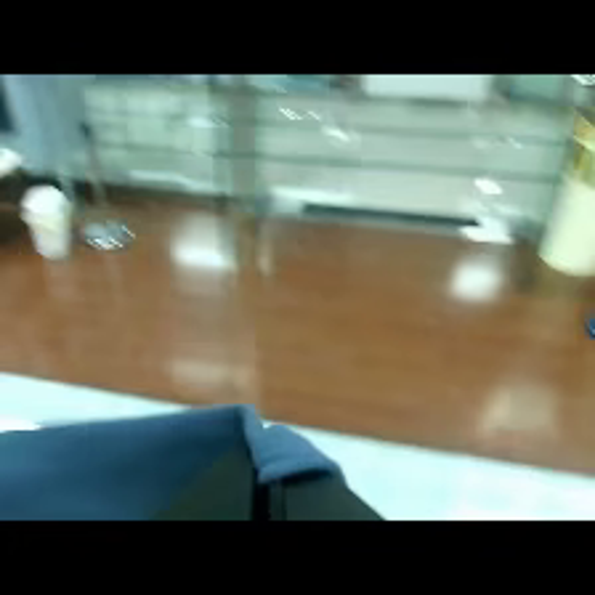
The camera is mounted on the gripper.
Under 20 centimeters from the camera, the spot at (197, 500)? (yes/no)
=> Yes
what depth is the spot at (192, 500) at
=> 14.0 centimeters
